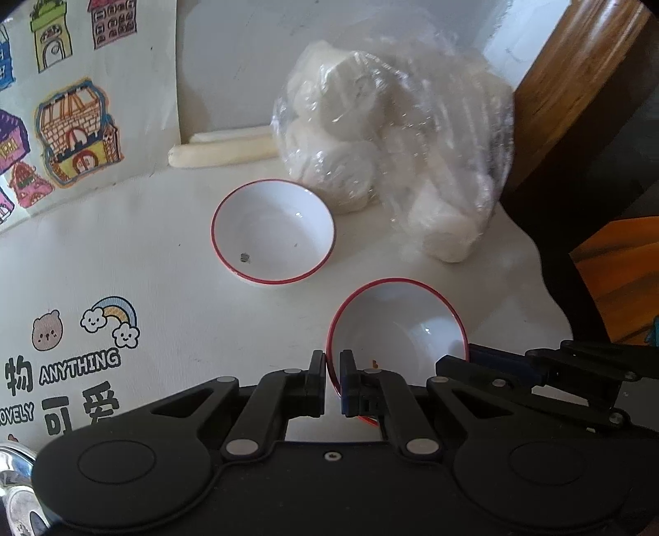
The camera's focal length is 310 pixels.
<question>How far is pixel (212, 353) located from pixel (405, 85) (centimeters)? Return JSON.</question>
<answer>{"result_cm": 21.9}</answer>
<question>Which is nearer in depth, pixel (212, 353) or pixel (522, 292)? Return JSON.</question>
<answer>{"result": "pixel (212, 353)"}</answer>
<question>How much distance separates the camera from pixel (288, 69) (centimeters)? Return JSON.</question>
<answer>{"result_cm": 22.7}</answer>
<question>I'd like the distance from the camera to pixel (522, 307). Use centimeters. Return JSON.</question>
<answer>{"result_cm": 27.0}</answer>
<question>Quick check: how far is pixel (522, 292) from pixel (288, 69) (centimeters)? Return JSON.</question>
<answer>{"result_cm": 31.5}</answer>
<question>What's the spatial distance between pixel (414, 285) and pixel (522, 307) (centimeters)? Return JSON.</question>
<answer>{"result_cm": 17.3}</answer>
